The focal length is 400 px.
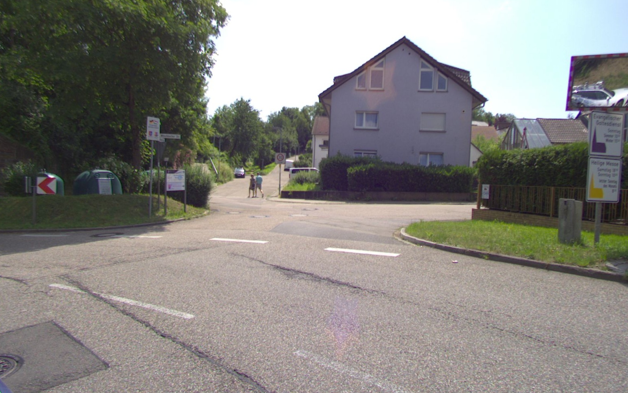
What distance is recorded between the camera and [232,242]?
361 inches

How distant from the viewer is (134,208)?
565 inches

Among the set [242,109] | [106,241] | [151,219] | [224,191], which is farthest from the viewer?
[242,109]

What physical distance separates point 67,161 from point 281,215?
1247 cm

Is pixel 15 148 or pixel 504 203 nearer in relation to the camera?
pixel 504 203

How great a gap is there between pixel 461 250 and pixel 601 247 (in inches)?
85.6

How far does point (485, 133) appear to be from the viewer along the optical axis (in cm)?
7201

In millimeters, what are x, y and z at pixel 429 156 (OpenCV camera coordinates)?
(8373, -2856, 29293)

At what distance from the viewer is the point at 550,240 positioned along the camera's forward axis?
7.40 meters

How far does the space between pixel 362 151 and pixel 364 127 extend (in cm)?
172

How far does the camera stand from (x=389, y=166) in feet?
82.0

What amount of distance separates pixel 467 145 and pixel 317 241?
2262 centimetres

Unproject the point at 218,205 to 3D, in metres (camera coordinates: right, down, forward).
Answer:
(-5.20, 0.47, 21.90)

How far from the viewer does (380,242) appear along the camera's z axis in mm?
9048

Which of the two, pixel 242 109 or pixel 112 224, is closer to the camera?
pixel 112 224

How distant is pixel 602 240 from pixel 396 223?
20.9 feet

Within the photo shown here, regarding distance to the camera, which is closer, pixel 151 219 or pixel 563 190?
pixel 563 190

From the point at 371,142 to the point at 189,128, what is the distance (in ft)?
42.1

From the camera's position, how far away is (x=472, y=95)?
93.3ft

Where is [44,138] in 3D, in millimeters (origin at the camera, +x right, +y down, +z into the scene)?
(-12687, -2677, 18854)

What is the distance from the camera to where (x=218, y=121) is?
79505mm

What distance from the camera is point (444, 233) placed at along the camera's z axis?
893 cm

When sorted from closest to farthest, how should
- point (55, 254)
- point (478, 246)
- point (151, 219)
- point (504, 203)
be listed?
point (478, 246) → point (55, 254) → point (504, 203) → point (151, 219)
